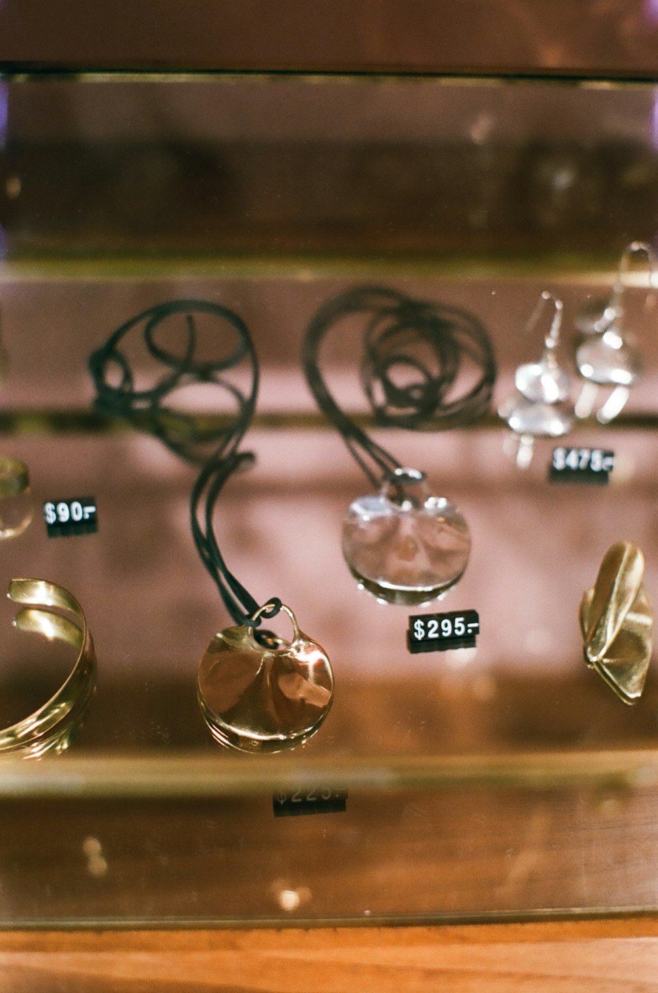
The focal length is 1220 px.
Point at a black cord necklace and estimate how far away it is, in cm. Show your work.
Position in the image: (240, 653)
Edges: (161, 304), (280, 749)
Size in pixels = sqrt((280 - 161)^2 + (749 - 304)^2) = 461 px
Actual size: about 13.1 cm
Distance from the camera = focal length * actual size / size in pixels = 1220 * 13.1 / 461 = 34.7 cm
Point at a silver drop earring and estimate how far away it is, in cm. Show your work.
Position in the image: (608, 347)
Edges: (597, 418), (632, 241)
Size in pixels = sqrt((632 - 597)^2 + (418 - 241)^2) = 180 px
Actual size: about 6.4 cm
Distance from the camera = focal length * actual size / size in pixels = 1220 * 6.4 / 180 = 43.4 cm
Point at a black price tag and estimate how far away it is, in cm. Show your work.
Position in the image: (308, 801)
Edges: (272, 803), (347, 798)
Size in pixels = sqrt((347 - 272)^2 + (803 - 798)^2) = 75 px
Actual size: about 1.8 cm
Distance from the camera = focal length * actual size / size in pixels = 1220 * 1.8 / 75 = 29.3 cm
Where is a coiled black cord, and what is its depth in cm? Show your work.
Position in the image: (187, 425)
Edges: (155, 306), (253, 624)
Size in pixels = sqrt((253 - 155)^2 + (624 - 306)^2) = 333 px
Actual size: about 11.1 cm
Distance from the camera = focal length * actual size / size in pixels = 1220 * 11.1 / 333 = 40.7 cm
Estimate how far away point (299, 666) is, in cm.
32.1
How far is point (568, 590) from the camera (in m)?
0.350
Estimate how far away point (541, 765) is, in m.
0.308
